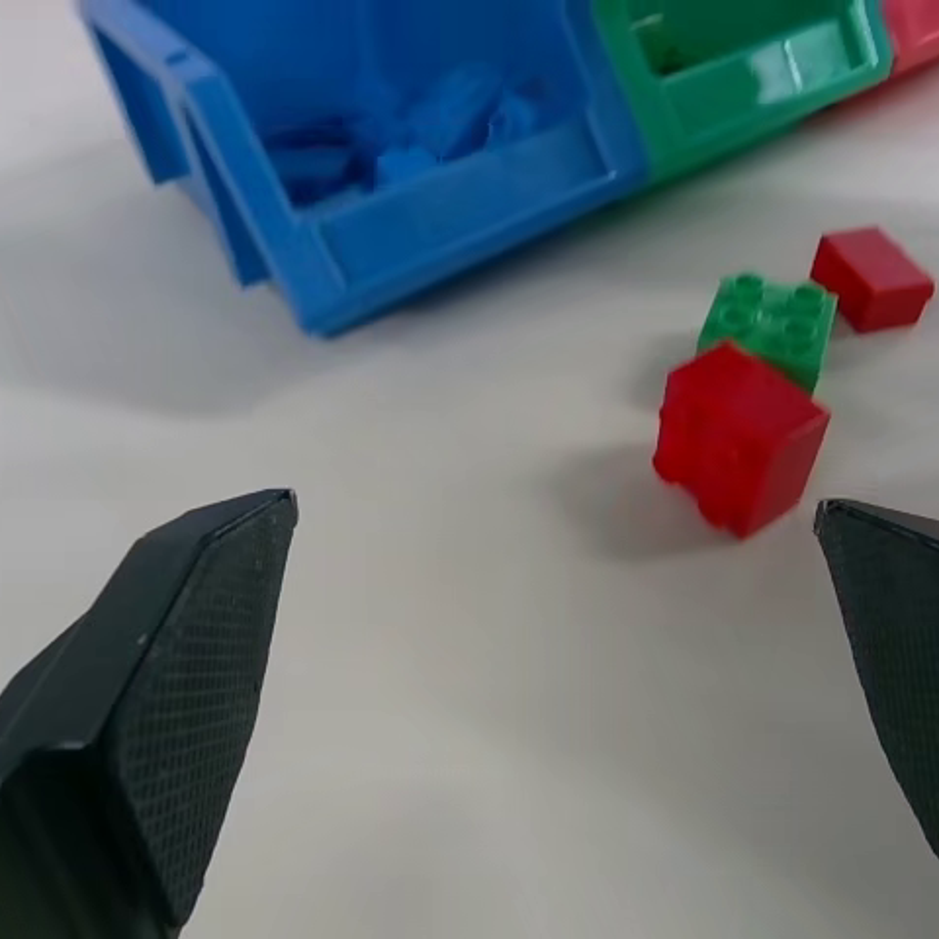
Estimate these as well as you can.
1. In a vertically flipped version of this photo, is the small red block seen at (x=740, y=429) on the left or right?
right
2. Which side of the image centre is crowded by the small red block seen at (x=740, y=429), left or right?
right
